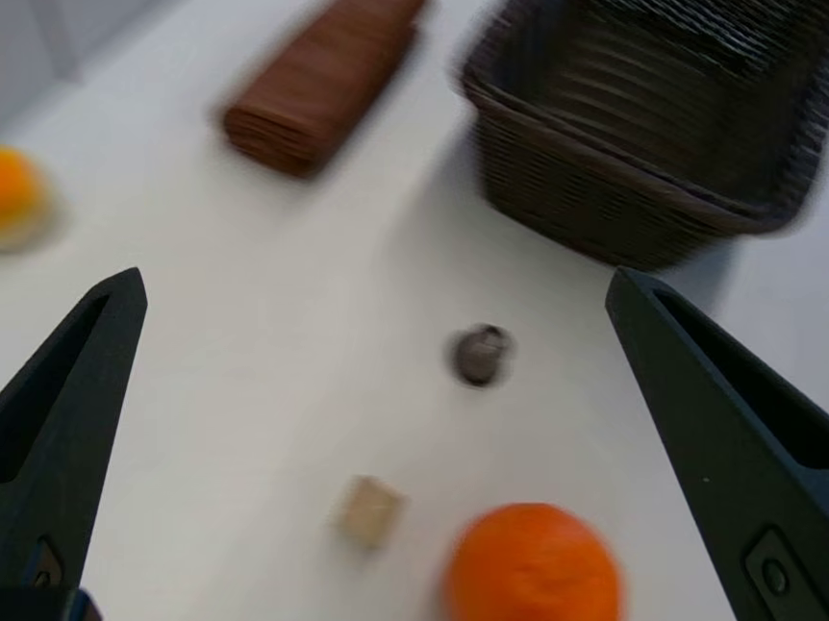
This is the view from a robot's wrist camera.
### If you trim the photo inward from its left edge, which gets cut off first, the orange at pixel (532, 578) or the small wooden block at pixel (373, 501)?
the small wooden block

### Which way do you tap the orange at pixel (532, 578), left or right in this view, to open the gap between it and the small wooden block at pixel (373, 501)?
right

